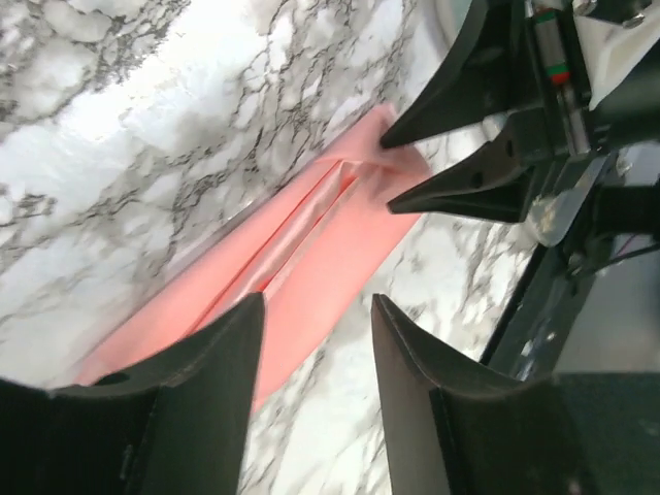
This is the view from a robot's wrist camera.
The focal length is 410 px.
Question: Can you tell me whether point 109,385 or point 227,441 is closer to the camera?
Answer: point 109,385

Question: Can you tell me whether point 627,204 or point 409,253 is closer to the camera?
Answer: point 409,253

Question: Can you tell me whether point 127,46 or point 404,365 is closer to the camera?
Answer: point 404,365

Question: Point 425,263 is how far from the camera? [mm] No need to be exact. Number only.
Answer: 338

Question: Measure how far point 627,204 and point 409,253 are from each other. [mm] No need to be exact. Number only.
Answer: 332

